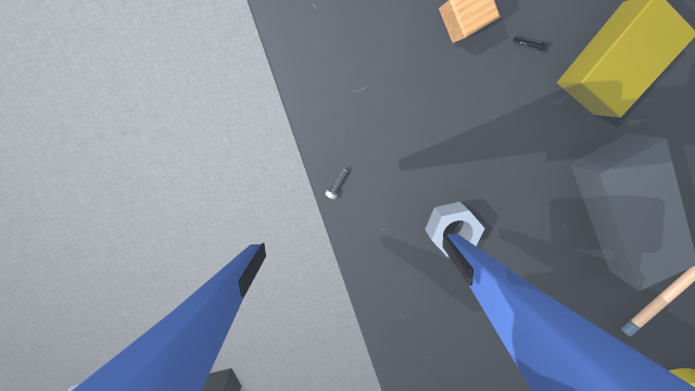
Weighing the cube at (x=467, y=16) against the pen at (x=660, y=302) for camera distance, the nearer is the cube.
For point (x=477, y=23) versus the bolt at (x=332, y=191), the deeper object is the bolt at (x=332, y=191).
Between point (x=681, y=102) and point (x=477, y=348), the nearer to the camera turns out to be point (x=681, y=102).
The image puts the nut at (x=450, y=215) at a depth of 10 in.
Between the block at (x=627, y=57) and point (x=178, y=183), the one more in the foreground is the block at (x=627, y=57).
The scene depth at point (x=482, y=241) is 11 in.
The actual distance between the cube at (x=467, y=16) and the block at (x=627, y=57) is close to 4 in.
